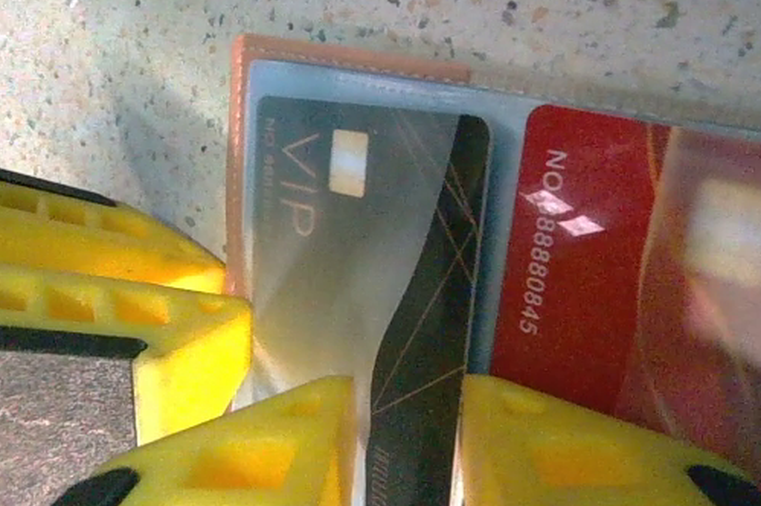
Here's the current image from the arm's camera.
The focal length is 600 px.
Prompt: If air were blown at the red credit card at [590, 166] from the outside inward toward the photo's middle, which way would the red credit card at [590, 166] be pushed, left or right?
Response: Left

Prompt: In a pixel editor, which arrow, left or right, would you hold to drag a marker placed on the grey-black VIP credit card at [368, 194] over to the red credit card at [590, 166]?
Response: Right

